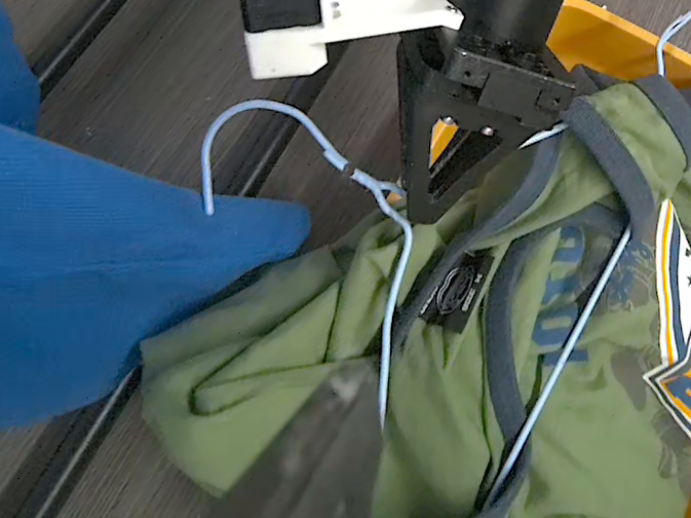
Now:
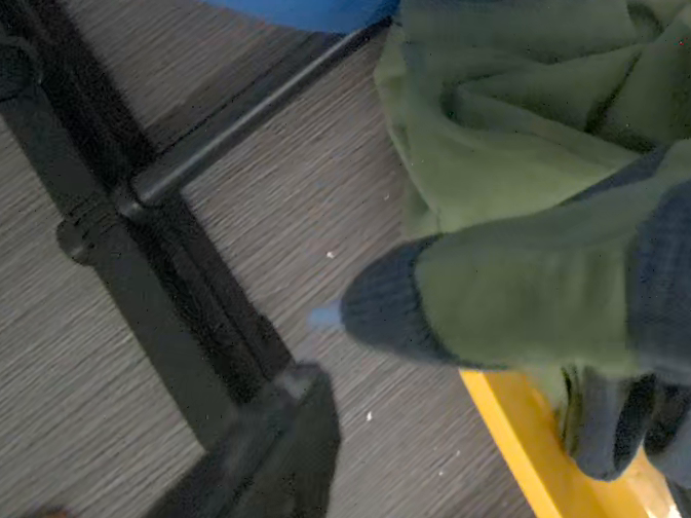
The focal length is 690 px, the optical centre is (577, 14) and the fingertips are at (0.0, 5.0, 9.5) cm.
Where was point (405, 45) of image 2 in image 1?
[149, 382]
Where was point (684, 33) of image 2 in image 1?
[366, 255]
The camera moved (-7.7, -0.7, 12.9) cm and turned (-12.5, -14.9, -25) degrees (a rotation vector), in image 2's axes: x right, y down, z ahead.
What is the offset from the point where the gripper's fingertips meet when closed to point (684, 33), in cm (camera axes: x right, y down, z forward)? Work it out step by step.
In image 1: (366, 255)
Lens distortion: small
With the camera's turn undone = (366, 255) rotated by (12.5, 14.9, 25) degrees = (508, 28)
Disparity in x = 508 - 684 = -176 px
Pixels from centre = 508 - 577 = -69 px
Depth = (focal length * move right - pixels from centre * move ahead) / disparity = (690 * (-7.7) - (-69) * 12.9) / (-176) = (-5313 - (-890.1)) / (-176) = -4422.9 / (-176) = 25.1 cm
Right of the camera = (x - centre x) * depth / focal length = (684 - 577) * 25.1 / 690 = 3.9 cm
Down from the camera = (y - centre y) * depth / focal length = (33 - 14) * 25.1 / 690 = 0.7 cm
Offset = (right, down, depth) - fingertips = (3.9, 0.7, 25.1) - (0.0, 5.0, 9.5) = (3.9, -4.3, 15.6) cm
If I closed now, would that point be between the fingertips? no
